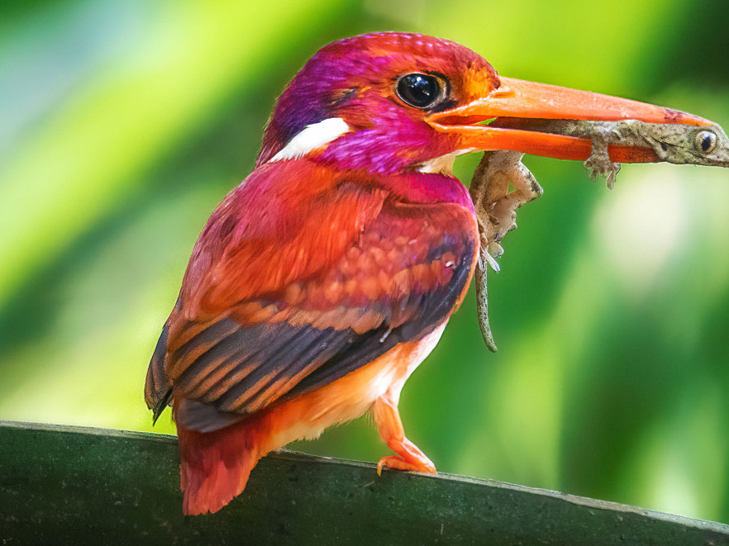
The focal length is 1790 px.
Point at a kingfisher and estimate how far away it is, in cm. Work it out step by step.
Position in the image: (342, 250)
Edge pixels: (183, 508), (486, 62)
Span in the image = √((486 - 183)² + (508 - 62)²) = 539 px
Actual span ≈ 8.0 cm
Distance from the camera = focal length × actual span / span in the image = 1790 × 8.0 / 539 = 26.6 cm
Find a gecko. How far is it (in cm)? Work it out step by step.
Position in the image: (602, 136)
Edge pixels: (476, 222), (721, 126)
Span in the image = √((721 - 476)² + (222 - 126)²) = 263 px
Actual span ≈ 3.9 cm
Distance from the camera = focal length × actual span / span in the image = 1790 × 3.9 / 263 = 26.5 cm
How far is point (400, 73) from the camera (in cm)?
27.2
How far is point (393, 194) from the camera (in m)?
0.27
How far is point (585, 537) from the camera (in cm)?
22.7
